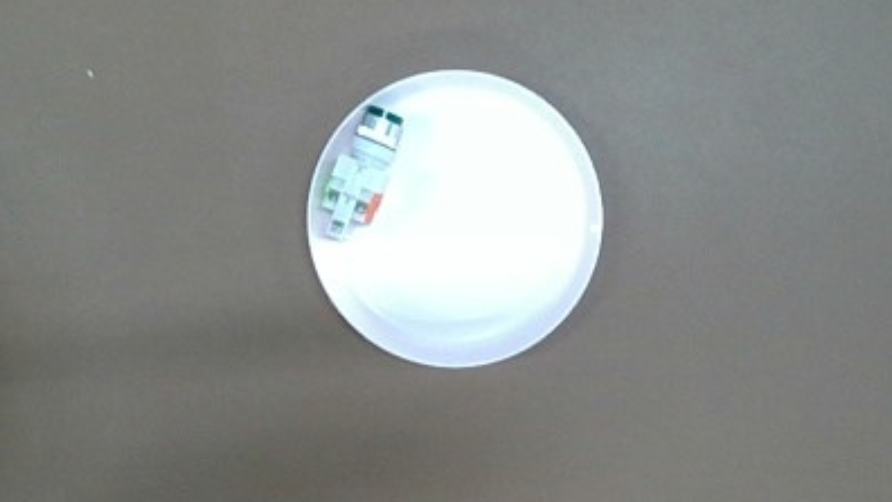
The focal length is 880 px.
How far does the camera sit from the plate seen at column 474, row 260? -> It's 565 mm away.
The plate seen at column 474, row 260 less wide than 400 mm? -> Yes
